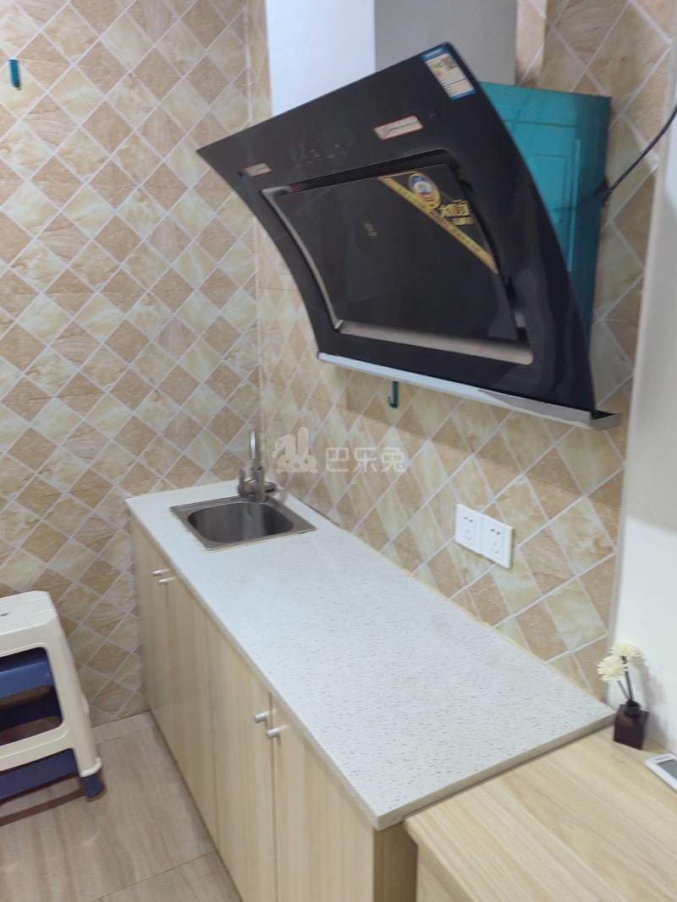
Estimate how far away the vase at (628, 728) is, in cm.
118.4
